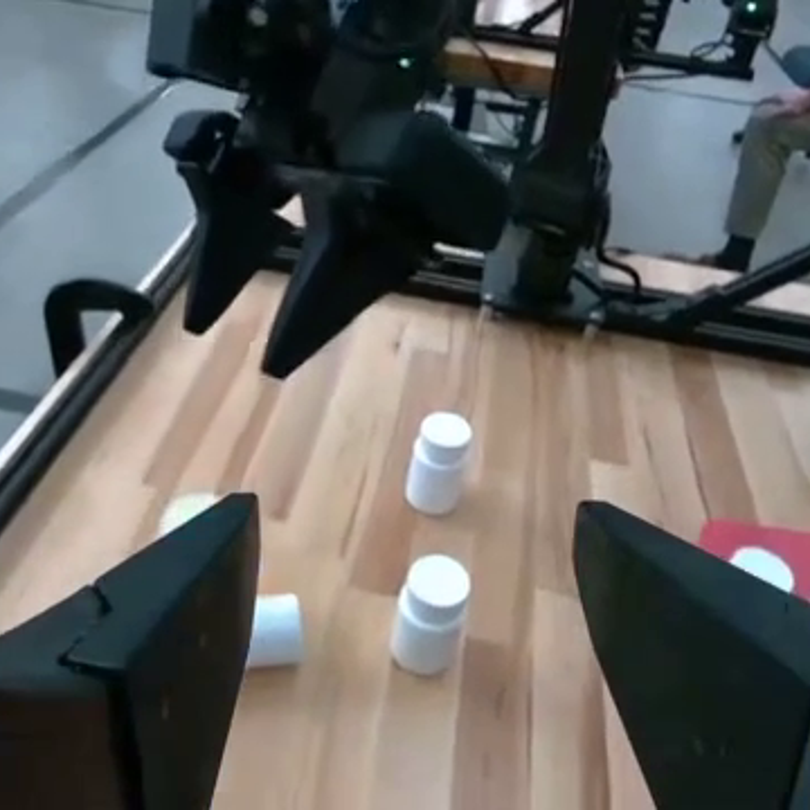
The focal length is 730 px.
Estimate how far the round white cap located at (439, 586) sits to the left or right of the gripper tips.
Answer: Right 1.3 inches.
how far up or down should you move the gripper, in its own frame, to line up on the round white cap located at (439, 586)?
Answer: Down 7.0 inches.
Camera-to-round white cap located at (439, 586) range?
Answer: 16.2 inches.
